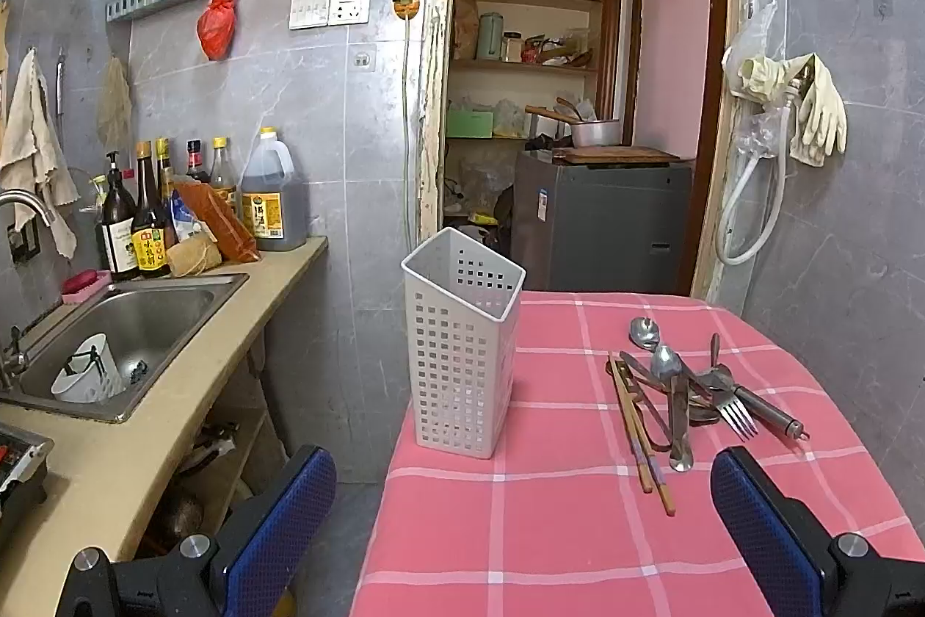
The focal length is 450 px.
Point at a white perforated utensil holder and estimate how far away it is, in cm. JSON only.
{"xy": [462, 342], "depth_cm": 33.0}
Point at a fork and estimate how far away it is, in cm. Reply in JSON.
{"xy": [737, 416], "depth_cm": 42.4}
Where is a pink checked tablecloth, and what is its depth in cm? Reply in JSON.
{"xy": [568, 603], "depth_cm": 24.4}
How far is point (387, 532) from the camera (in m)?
0.296
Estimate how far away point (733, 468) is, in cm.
9.5
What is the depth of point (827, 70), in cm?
68.9
